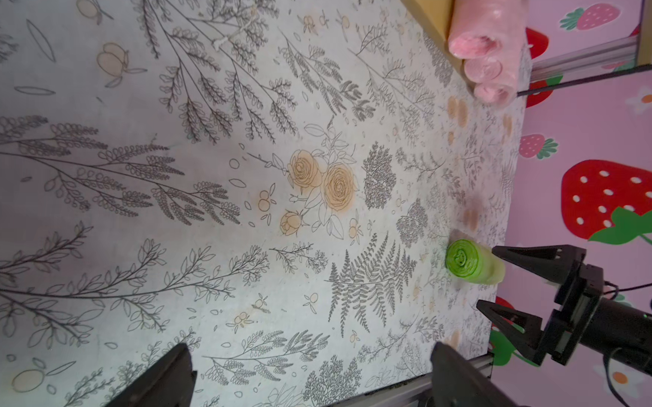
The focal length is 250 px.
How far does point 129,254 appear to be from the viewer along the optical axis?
0.392ft

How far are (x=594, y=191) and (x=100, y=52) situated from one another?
83.0 centimetres

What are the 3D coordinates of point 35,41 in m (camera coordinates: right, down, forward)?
(-0.115, -0.060, 0.096)

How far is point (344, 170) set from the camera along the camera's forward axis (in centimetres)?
22.2

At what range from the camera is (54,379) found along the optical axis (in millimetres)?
103

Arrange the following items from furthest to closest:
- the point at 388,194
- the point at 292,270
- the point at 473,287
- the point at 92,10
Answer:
the point at 473,287, the point at 388,194, the point at 292,270, the point at 92,10

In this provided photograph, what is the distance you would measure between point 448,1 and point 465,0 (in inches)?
0.74

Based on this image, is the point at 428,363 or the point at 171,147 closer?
the point at 171,147

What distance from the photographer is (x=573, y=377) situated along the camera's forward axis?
1.705 ft

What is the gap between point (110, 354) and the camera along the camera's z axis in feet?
0.380

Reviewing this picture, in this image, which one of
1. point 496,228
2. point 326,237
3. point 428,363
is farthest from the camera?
point 496,228

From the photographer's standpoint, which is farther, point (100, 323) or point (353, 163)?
point (353, 163)

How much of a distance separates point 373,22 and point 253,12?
127 mm

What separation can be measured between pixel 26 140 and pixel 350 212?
0.647 feet

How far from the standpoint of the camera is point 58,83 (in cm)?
10.1

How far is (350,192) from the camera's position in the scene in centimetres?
22.8

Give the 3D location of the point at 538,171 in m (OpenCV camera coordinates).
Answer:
(0.528, -0.075, 0.650)

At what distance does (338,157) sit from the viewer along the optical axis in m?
0.215

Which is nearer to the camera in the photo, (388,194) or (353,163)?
(353,163)

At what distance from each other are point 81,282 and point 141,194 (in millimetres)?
44

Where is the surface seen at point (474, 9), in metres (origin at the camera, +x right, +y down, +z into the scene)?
(0.167, -0.204, 0.296)

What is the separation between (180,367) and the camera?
0.075m

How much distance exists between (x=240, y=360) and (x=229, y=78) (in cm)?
16.8
